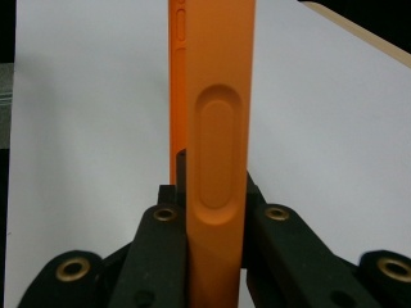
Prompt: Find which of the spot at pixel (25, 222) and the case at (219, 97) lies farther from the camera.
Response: The spot at pixel (25, 222).

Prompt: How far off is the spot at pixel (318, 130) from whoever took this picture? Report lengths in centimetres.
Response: Approximately 28.4 centimetres.

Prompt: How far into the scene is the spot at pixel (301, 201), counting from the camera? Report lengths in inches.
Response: Approximately 8.7 inches.

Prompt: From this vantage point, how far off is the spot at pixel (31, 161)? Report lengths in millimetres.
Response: Approximately 207 millimetres.

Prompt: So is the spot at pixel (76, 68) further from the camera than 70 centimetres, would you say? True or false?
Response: False.

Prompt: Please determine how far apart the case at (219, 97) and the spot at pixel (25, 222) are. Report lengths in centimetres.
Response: Approximately 17.8 centimetres.

